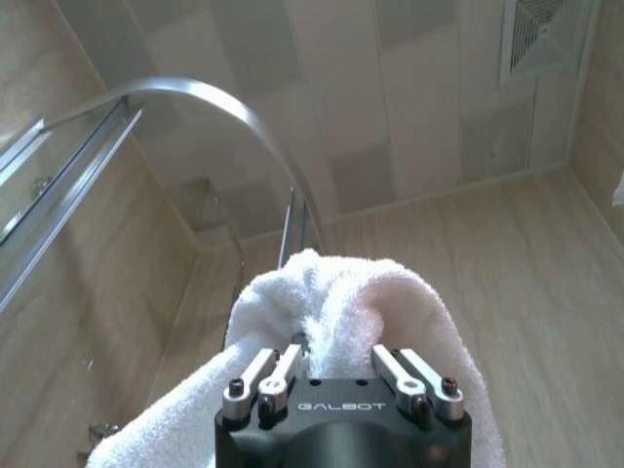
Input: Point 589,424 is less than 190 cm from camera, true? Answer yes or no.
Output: yes
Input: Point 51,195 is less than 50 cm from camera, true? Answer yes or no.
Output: no
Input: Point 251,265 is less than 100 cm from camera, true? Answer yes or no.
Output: no
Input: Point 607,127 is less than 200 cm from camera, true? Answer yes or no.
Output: yes
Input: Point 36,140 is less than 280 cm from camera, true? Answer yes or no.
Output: yes
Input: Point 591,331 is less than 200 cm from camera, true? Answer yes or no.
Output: yes
